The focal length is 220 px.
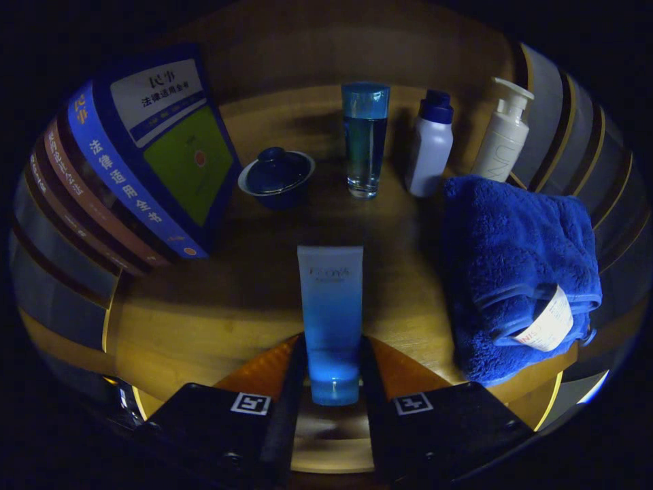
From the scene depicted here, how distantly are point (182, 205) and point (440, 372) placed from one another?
0.826 ft

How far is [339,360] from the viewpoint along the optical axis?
0.115 m

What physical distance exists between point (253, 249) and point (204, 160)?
0.116 m

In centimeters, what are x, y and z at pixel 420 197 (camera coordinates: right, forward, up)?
(9.8, 21.7, 5.8)

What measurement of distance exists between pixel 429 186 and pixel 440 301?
13.1cm

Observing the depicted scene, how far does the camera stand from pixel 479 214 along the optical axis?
118mm

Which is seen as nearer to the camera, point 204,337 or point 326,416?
point 326,416

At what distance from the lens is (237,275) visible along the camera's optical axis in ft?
0.605

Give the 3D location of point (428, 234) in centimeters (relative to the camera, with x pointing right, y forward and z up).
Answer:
(9.3, 18.9, 1.2)

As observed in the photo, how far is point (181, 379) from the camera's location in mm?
129

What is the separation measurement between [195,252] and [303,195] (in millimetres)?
124

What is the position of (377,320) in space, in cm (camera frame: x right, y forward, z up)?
(3.7, 15.2, -6.3)

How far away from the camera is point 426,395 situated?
6.0cm

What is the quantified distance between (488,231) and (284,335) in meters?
0.161

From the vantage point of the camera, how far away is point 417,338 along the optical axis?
139 mm

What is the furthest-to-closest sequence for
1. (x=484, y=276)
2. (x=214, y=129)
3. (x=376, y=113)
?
(x=214, y=129)
(x=376, y=113)
(x=484, y=276)

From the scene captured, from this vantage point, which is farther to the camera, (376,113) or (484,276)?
(376,113)

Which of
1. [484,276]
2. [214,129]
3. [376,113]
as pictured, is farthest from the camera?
[214,129]

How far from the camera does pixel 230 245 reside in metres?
0.205

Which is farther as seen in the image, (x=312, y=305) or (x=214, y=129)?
(x=214, y=129)

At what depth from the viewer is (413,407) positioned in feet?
0.175

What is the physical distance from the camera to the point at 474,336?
109 millimetres

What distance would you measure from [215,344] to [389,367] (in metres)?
0.137
